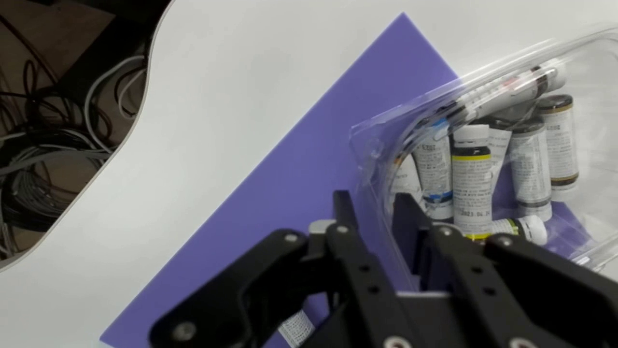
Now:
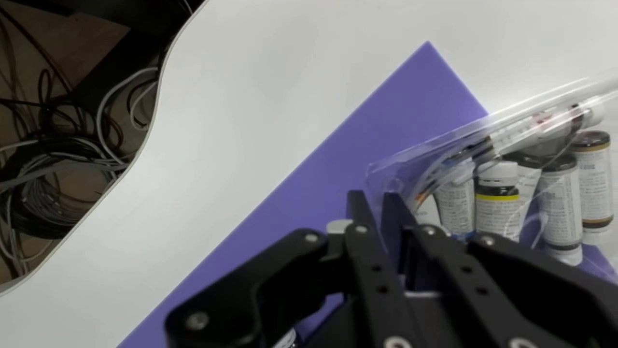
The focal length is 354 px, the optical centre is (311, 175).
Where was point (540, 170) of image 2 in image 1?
[510, 132]
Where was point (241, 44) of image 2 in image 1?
[224, 17]
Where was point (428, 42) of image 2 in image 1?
[403, 13]
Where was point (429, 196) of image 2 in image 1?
[408, 157]
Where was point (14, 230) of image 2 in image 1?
[6, 224]
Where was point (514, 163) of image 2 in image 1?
[486, 125]
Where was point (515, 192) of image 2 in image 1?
[487, 152]
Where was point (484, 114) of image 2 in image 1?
[455, 77]
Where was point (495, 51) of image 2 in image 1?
[465, 20]
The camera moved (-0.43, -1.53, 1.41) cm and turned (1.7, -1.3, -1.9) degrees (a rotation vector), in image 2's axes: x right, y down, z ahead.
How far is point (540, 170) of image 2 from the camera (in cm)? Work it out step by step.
Same point in image 1: (510, 132)
Lens distortion: small
With the camera's turn undone = (510, 132) rotated by (-1.7, 1.3, 1.9) degrees = (521, 149)
Disparity in y = 149 − 170 = -21 px
Pixels from centre = 149 − 175 = -26 px
Depth = (focal length × move down − pixels from centre × move ahead) ÷ disparity = (354 × (-1.53) − (-26) × 1.41) ÷ (-21) = (-541.62 − (-36.66)) ÷ (-21) = -504.96 ÷ (-21) = 24.0 cm
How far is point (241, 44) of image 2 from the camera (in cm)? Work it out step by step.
Same point in image 1: (224, 17)
Lens distortion: small
With the camera's turn undone = (224, 17) rotated by (-1.7, 1.3, 1.9) degrees = (239, 28)
Disparity in y = 28 − 44 = -16 px
Pixels from centre = 28 − 175 = -147 px
Depth = (focal length × move down − pixels from centre × move ahead) ÷ disparity = (354 × (-1.53) − (-147) × 1.41) ÷ (-16) = (-541.62 − (-207.27)) ÷ (-16) = -334.35 ÷ (-16) = 20.9 cm
